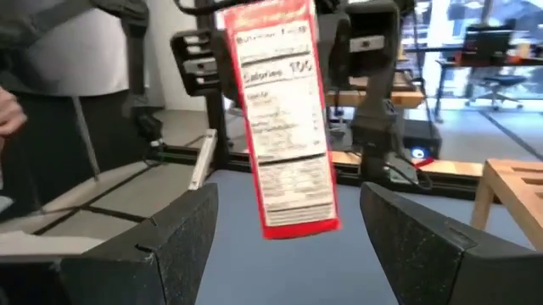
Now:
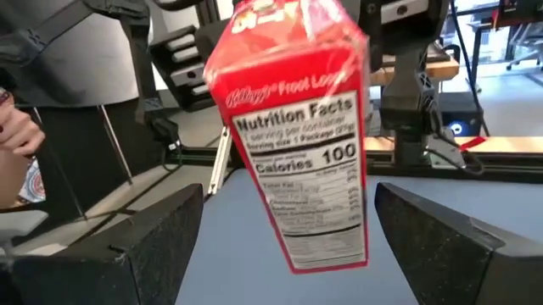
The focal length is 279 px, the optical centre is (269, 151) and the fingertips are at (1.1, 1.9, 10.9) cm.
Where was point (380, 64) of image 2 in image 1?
[350, 86]
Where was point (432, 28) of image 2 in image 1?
[387, 63]
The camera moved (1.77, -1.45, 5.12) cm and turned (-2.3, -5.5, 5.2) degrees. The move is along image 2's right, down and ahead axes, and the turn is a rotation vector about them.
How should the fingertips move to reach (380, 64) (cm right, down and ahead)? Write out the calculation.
Match in image 1: (350, 86)
Lens distortion: small
Corrected for the turn = (350, 86) rotated by (2.3, 5.5, -5.2) degrees = (374, 63)
Shift in x = 374 - 380 = -6 px, too small to triangulate
Depth: about 17.1 cm
Right of the camera = (x - centre x) * depth / focal length = (380 - 269) * 17.1 / 279 = 6.8 cm
Down from the camera = (y - centre y) * depth / focal length = (64 - 151) * 17.1 / 279 = -5.3 cm
From the fingertips = (right, down, depth) - fingertips = (6.8, -5.3, 17.1) - (1.1, 1.9, 10.9) = (5.7, -7.2, 6.2) cm
Is that point where the fingertips would close? no
